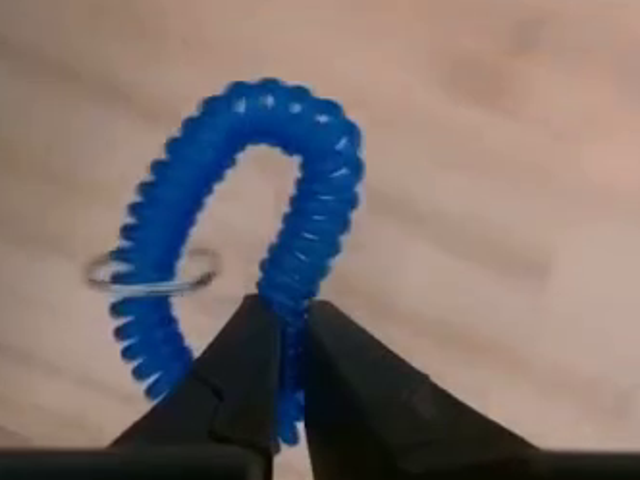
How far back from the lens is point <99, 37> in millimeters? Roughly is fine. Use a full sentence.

The distance between the lens and point <99, 37> is 197 mm.

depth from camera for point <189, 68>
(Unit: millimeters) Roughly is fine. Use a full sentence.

In this image, the depth of point <189, 68> is roughly 197 mm.

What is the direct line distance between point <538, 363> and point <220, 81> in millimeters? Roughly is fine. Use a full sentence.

From point <538, 363> to point <220, 81> it is 129 mm.

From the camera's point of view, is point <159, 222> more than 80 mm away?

Yes

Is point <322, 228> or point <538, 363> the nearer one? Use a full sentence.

Of point <322, 228> and point <538, 363>, the camera is closer to point <322, 228>.

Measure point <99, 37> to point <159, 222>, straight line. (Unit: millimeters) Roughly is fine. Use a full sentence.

A string stretched from point <99, 37> to point <159, 222> would measure 117 mm.

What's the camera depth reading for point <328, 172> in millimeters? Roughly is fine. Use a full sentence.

The camera is separated from point <328, 172> by 109 mm.

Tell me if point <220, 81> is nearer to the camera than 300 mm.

Yes

